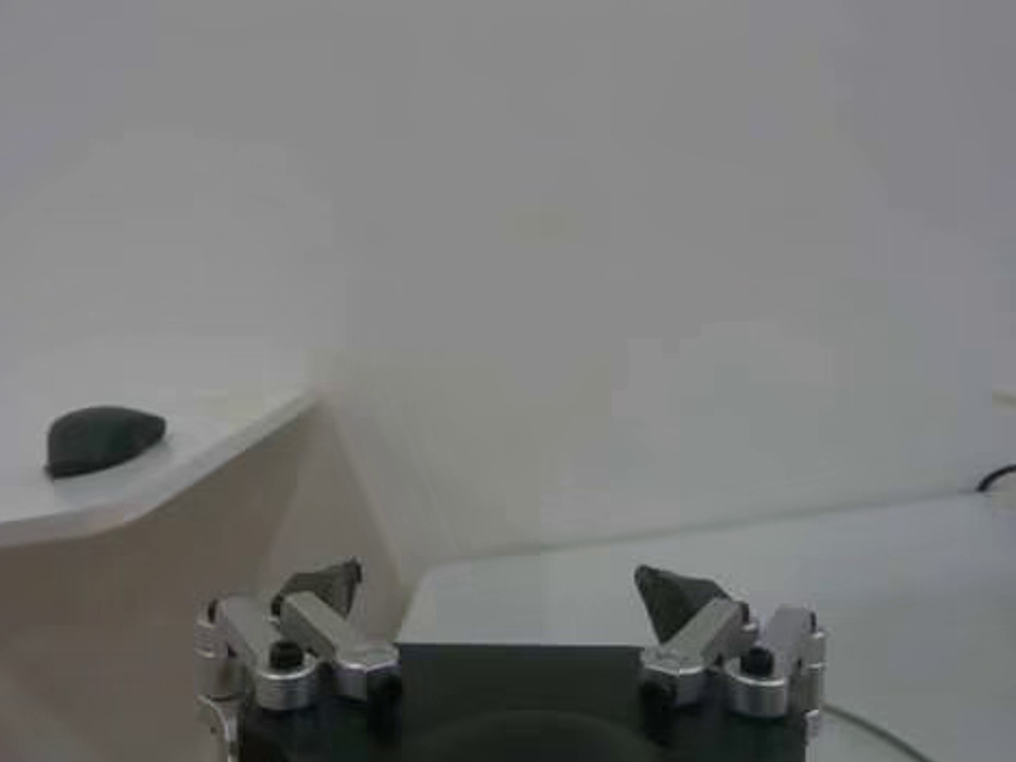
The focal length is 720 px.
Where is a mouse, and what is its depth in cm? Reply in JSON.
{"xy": [103, 437], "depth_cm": 49.1}
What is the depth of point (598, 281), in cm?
66.8
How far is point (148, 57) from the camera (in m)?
0.645
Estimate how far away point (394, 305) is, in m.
0.687
